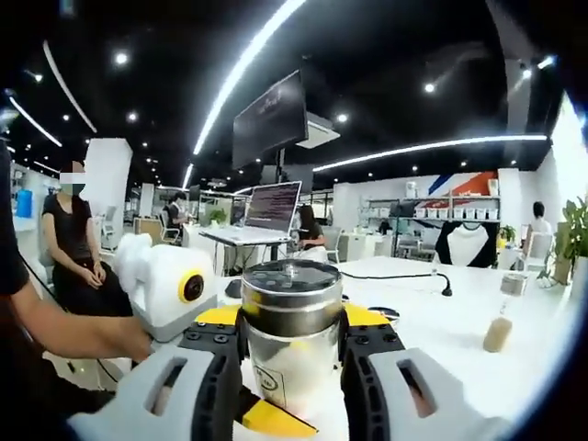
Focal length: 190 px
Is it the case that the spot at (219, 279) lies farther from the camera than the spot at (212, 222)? No.
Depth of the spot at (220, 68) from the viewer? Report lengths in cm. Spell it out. One hundred ninety-four centimetres.
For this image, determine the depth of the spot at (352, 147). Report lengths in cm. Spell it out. Four hundred thirty centimetres.
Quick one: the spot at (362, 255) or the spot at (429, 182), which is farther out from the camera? The spot at (429, 182).
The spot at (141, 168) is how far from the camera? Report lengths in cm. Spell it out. Four hundred eighty-five centimetres.
